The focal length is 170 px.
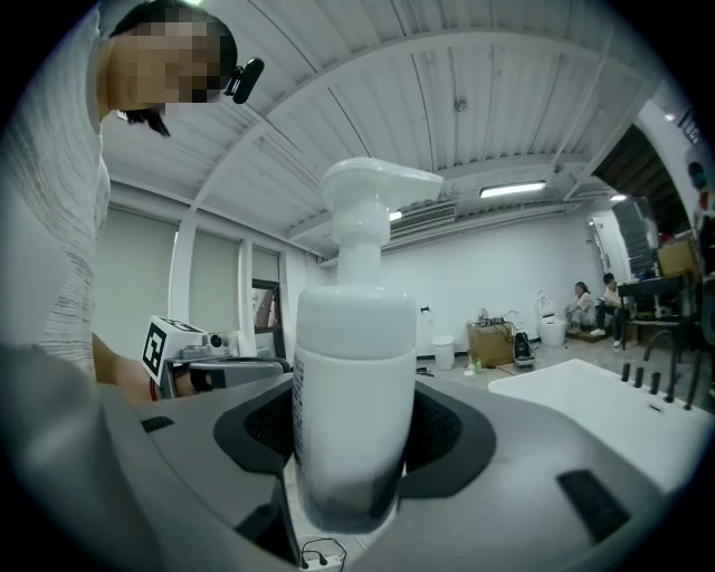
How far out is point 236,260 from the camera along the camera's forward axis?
92.43 inches

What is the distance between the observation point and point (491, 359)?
83.82 inches

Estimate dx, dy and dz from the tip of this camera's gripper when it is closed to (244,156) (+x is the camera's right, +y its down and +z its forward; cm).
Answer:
(-121.5, -149.2, 125.5)

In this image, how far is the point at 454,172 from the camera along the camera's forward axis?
1.846 meters

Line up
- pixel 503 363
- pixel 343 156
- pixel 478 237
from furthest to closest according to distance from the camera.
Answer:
pixel 478 237
pixel 503 363
pixel 343 156

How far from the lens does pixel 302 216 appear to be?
2.703m

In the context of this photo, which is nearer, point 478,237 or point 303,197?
point 303,197

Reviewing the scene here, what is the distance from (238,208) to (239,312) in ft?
5.107

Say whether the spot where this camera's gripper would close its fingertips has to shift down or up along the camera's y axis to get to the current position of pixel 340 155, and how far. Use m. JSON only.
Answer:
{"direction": "up", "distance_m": 1.590}

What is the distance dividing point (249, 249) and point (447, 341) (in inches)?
141.49

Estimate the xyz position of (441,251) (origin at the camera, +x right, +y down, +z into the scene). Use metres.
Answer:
(1.827, -0.793, 3.355)

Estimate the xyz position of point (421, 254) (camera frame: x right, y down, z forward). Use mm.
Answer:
(1430, -762, 3530)

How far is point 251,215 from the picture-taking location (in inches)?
89.84

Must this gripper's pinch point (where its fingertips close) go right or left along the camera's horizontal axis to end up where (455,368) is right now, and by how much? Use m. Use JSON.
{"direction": "right", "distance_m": 1.686}

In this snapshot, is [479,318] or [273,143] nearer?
[273,143]

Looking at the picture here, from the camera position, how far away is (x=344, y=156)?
167.9cm

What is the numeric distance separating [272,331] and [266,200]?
2.214m

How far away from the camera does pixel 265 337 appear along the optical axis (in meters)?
2.859

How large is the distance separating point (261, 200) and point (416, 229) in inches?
107.92

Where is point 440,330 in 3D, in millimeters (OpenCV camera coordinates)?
(1740, 851, 3234)

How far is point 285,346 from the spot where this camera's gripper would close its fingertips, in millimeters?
3253

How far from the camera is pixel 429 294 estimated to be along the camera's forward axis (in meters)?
3.390

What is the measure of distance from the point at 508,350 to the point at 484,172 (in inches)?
103.39

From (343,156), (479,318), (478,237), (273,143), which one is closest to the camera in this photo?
(273,143)

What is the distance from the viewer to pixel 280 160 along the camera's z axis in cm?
155.2

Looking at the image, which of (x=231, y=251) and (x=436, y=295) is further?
(x=436, y=295)

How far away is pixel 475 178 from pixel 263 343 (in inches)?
178.86
